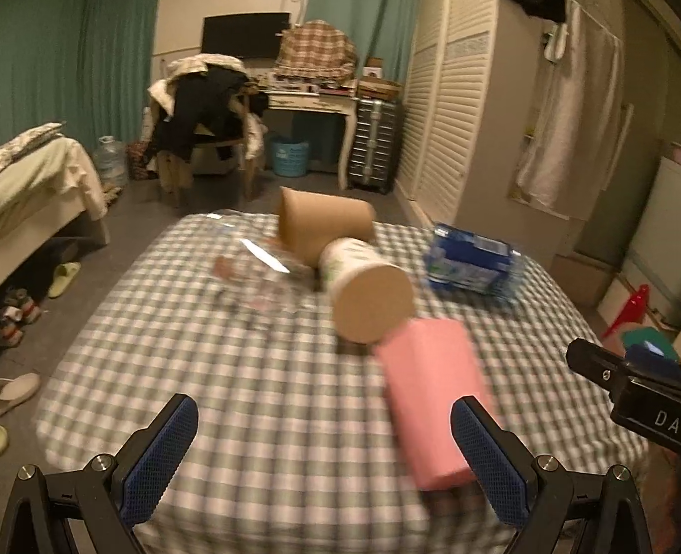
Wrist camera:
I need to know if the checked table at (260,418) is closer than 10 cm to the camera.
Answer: No.
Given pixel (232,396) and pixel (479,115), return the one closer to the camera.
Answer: Pixel (232,396).
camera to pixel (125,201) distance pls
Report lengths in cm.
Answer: 174 cm.
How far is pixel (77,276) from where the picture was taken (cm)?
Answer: 102 cm.
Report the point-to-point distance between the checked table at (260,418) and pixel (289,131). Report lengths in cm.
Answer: 254 cm.
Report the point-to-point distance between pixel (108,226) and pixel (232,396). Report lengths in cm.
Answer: 183 cm.
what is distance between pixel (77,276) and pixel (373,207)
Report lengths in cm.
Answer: 174 cm.
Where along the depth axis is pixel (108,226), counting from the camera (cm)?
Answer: 143 cm.
